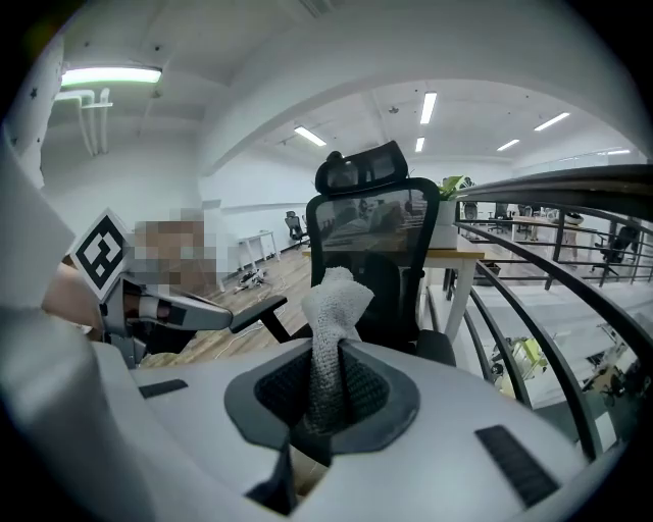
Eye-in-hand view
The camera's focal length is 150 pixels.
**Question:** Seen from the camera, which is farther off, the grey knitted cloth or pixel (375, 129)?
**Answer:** pixel (375, 129)

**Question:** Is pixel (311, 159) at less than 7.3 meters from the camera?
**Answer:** yes

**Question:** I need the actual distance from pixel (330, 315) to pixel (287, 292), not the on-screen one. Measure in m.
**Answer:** 2.06

